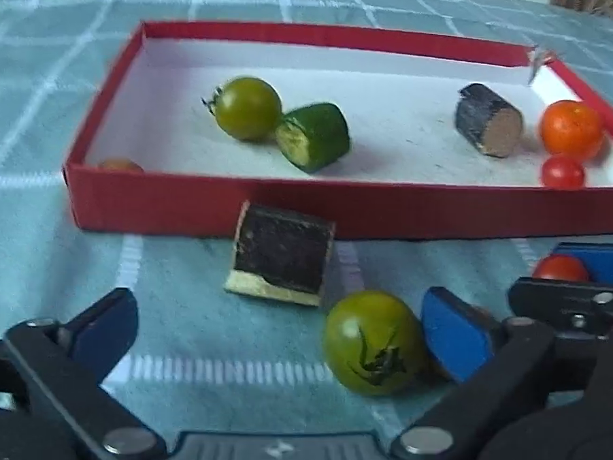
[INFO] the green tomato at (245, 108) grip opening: 1.4 in
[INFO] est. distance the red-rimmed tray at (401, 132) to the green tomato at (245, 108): 3.9 in
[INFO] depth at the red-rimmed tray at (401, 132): 11.9 in
